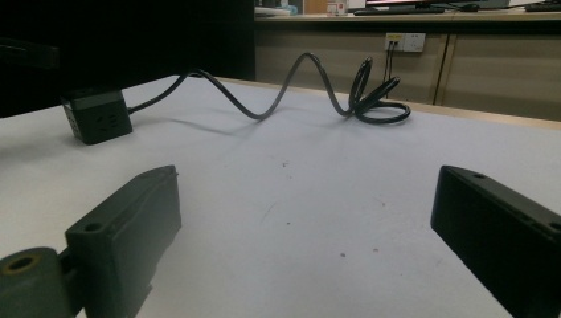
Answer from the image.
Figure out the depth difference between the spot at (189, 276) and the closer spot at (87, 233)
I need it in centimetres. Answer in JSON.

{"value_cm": 11.6}

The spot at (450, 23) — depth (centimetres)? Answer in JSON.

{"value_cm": 120.2}

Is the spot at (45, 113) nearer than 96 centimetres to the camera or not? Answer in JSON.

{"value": true}

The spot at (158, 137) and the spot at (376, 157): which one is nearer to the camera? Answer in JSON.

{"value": "spot at (376, 157)"}

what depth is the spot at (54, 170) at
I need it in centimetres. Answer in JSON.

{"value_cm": 29.6}

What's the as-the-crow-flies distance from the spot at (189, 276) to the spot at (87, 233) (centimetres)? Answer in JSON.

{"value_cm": 13.0}

